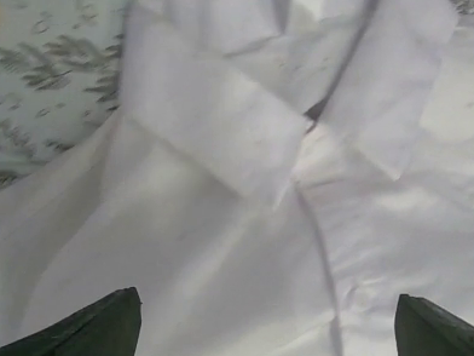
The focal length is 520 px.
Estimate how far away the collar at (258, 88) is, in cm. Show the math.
True size ≈ 16.8 cm
Edges: (133, 117), (441, 48)
Size in pixels = √((441 - 133)² + (117 - 48)²) = 316 px
Distance = focal length × true size / size in pixels = 520 × 16.8 / 316 = 27.6 cm
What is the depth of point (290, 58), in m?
0.271
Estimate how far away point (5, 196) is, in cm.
24.7
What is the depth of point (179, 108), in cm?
25.0
